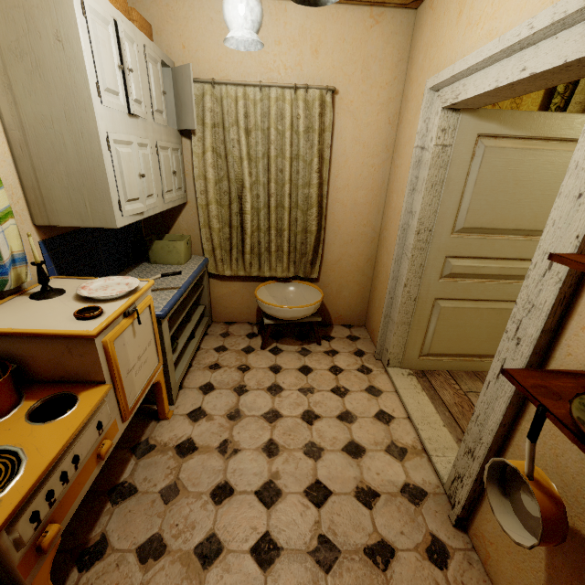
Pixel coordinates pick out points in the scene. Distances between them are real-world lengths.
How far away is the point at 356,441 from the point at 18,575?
5.65 ft

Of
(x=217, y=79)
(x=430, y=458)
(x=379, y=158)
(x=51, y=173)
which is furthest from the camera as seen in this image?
(x=379, y=158)

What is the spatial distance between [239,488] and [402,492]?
3.15 feet

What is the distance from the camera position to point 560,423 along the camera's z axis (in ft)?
2.50

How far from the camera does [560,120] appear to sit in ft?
6.35

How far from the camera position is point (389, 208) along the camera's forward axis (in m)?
2.81

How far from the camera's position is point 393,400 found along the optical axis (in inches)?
94.3

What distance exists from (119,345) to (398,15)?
3.17 metres

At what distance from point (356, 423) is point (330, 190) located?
211 centimetres

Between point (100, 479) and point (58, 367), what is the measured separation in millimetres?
862

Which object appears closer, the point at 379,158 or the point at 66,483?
the point at 66,483

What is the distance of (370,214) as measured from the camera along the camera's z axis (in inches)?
118

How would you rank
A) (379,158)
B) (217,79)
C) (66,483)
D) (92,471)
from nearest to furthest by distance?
(66,483) < (92,471) < (217,79) < (379,158)

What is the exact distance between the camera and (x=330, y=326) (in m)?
3.46

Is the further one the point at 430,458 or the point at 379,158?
the point at 379,158

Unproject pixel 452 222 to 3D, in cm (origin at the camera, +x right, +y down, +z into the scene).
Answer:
(119, -52, 219)

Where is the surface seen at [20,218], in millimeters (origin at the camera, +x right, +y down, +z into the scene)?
(-1476, -404, 1588)

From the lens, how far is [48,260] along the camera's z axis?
1.78m

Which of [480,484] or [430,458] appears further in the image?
[430,458]

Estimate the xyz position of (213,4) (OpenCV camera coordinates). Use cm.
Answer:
(-63, -228, 231)

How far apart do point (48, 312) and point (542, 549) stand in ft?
7.51

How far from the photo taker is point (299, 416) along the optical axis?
2.21m

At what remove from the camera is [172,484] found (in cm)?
170
